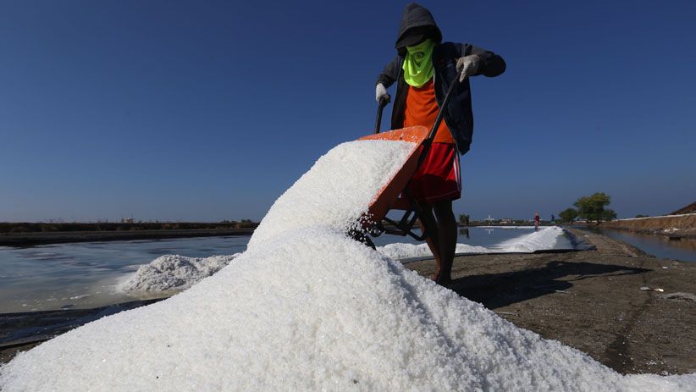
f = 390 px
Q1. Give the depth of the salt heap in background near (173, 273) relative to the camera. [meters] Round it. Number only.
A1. 2.7

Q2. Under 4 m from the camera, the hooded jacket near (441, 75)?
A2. yes

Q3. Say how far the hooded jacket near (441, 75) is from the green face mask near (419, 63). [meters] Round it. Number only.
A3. 0.2

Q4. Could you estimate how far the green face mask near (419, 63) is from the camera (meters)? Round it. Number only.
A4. 2.2

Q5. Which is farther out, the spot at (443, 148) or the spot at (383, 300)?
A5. spot at (443, 148)

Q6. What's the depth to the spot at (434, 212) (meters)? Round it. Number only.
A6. 2.1

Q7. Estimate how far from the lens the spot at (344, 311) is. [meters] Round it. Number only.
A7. 1.0

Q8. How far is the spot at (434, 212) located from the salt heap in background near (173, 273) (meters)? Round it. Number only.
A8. 1.8

